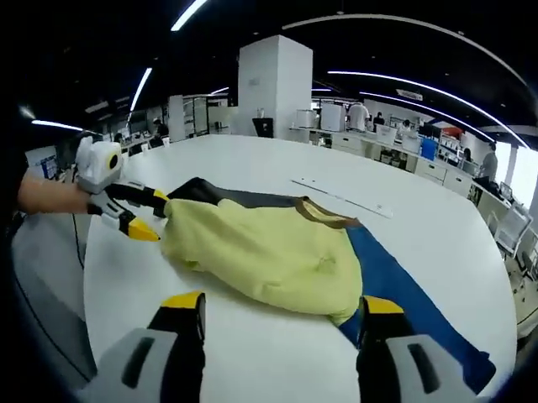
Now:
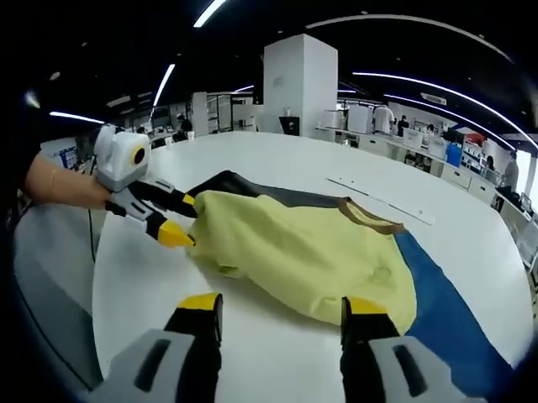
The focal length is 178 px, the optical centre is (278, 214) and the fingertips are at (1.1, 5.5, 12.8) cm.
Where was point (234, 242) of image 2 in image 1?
[195, 240]
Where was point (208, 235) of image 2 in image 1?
[175, 236]
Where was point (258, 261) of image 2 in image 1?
[216, 257]
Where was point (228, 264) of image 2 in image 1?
[194, 260]
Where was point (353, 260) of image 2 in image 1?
[302, 253]
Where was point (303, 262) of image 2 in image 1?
[256, 256]
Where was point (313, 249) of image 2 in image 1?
[266, 245]
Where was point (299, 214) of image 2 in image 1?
[257, 214]
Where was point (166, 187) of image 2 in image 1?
[138, 185]
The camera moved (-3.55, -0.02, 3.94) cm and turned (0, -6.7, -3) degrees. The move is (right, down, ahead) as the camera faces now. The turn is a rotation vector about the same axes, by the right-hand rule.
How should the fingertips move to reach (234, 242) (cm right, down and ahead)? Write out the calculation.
In image 1: (195, 240)
Lens distortion: too large to triangulate
Estimated depth: about 17.8 cm
Right of the camera: about -4.6 cm
Down from the camera: about 2.8 cm
Offset = (right, down, depth) - fingertips = (-4.6, 2.8, 17.8) - (1.1, 5.5, 12.8) = (-5.7, -2.7, 5.0) cm
Between the fingers? no
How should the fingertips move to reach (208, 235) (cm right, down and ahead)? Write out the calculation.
In image 1: (175, 236)
Lens distortion: too large to triangulate
Estimated depth: about 19.3 cm
Right of the camera: about -8.1 cm
Down from the camera: about 2.4 cm
Offset = (right, down, depth) - fingertips = (-8.1, 2.4, 19.3) - (1.1, 5.5, 12.8) = (-9.2, -3.1, 6.5) cm
Between the fingers? no
